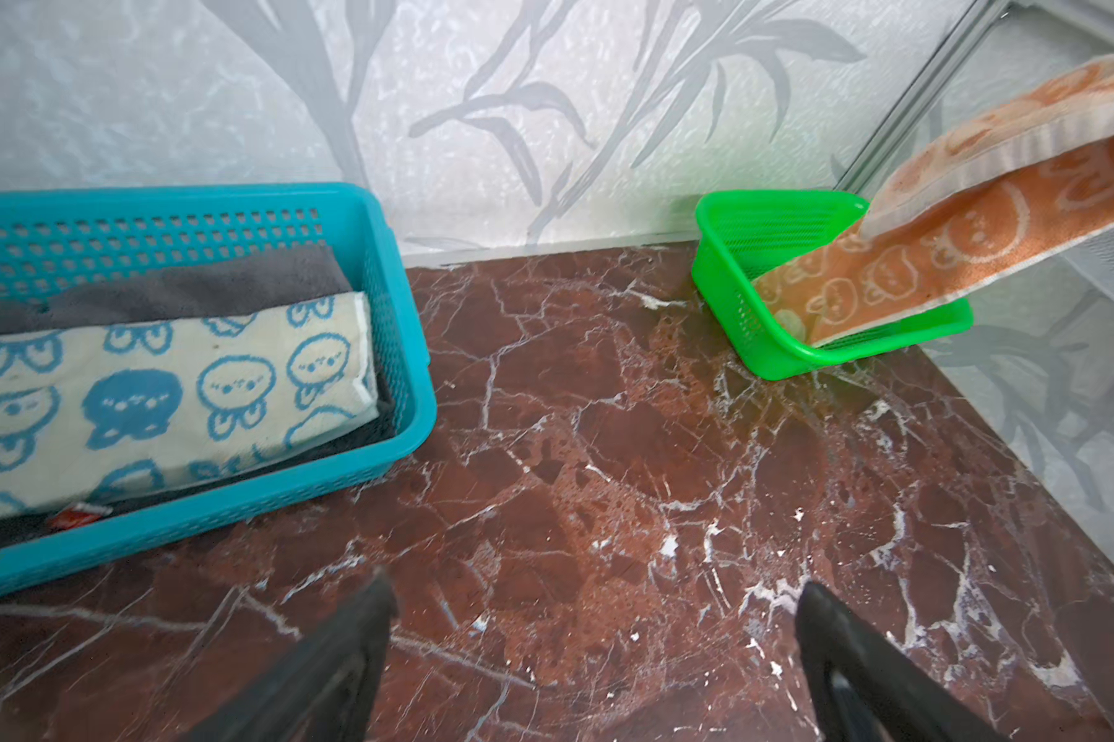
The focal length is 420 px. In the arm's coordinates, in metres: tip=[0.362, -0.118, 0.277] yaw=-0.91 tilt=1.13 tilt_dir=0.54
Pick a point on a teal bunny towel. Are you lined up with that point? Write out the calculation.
Teal bunny towel: pixel (192, 385)
Spot straight below the gripper: (494, 677)
Error right in the picture ≈ -0.247 m
Error up in the picture ≈ 0.166 m
Picture right, in the arm's axes = (cos(yaw), sin(yaw)) = (cos(-0.91), sin(-0.91)) = (0.614, -0.790)
Picture up, in the arm's axes = (-sin(yaw), cos(yaw)) = (0.790, 0.614)
Move = error right × picture right + error up × picture up = -0.247 × (0.614, -0.790) + 0.166 × (0.790, 0.614) = (-0.021, 0.297) m
New position = tip + move = (0.362, -0.118) + (-0.021, 0.297) = (0.341, 0.179) m
Distance to move = √((-0.021)² + 0.297²) = 0.298 m
Lined up (within 0.02 m)? 0.298 ≥ 0.02, so no
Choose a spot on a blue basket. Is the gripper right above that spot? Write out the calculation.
Blue basket: pixel (161, 230)
Spot straight below the gripper: (494, 677)
Error right in the picture ≈ -0.305 m
Error up in the picture ≈ 0.271 m
Picture right, in the arm's axes = (cos(yaw), sin(yaw)) = (cos(-0.91), sin(-0.91)) = (0.614, -0.790)
Picture up, in the arm's axes = (-sin(yaw), cos(yaw)) = (0.790, 0.614)
Move = error right × picture right + error up × picture up = -0.305 × (0.614, -0.790) + 0.271 × (0.790, 0.614) = (0.027, 0.407) m
New position = tip + move = (0.362, -0.118) + (0.027, 0.407) = (0.389, 0.289) m
Distance to move = √(0.027² + 0.407²) = 0.408 m
Lined up (within 0.02 m)? 0.408 ≥ 0.02, so no
